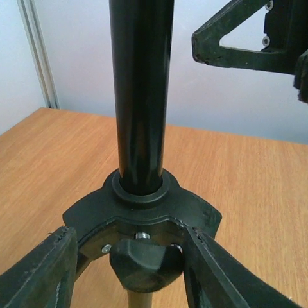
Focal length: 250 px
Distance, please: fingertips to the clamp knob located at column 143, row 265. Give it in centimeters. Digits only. 1.1
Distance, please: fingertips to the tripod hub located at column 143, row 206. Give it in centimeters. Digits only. 1.7
